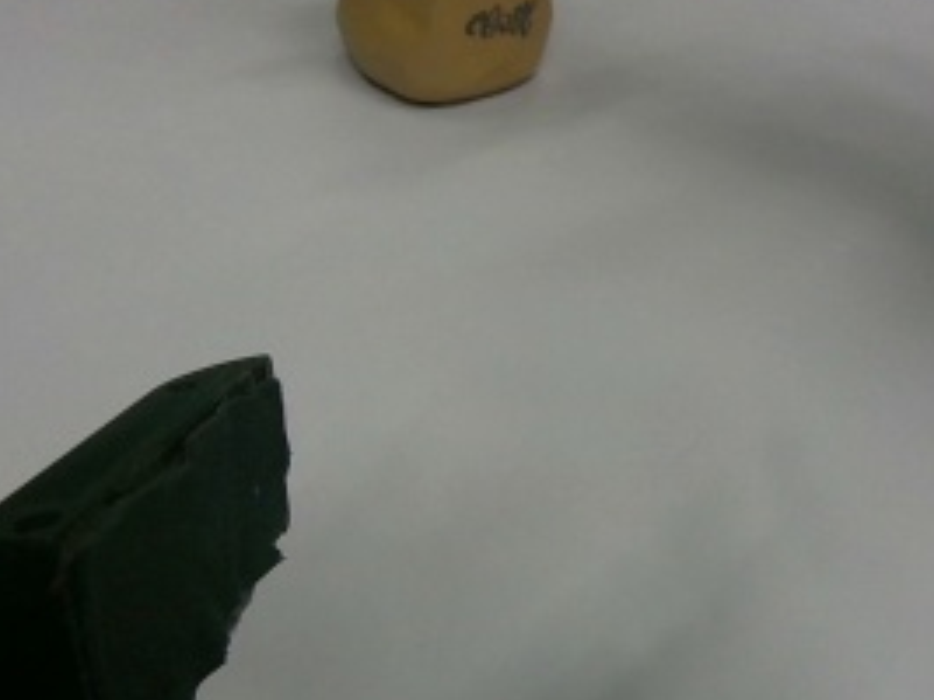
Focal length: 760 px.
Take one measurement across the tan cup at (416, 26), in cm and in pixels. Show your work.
Actual size ≈ 7.9 cm
Edges: (341, 26), (547, 26)
Size in the image = 547 - 341 = 206 px
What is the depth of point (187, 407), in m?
0.08
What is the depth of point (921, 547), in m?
0.19
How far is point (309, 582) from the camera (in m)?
0.16
